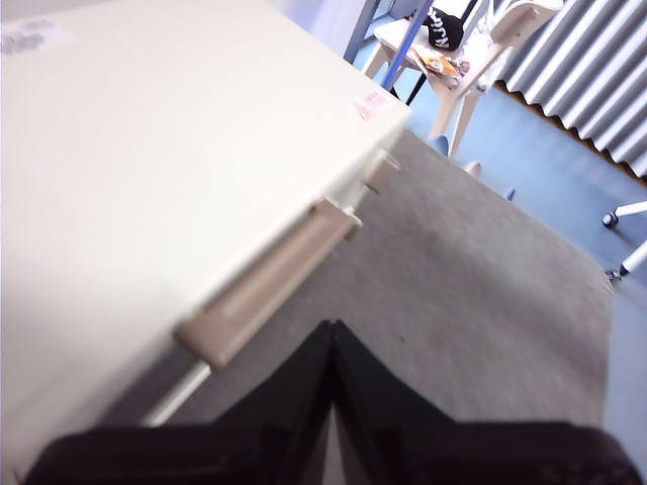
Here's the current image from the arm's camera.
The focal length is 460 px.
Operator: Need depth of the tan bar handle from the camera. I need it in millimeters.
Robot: 253
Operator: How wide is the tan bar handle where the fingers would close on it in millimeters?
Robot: 27
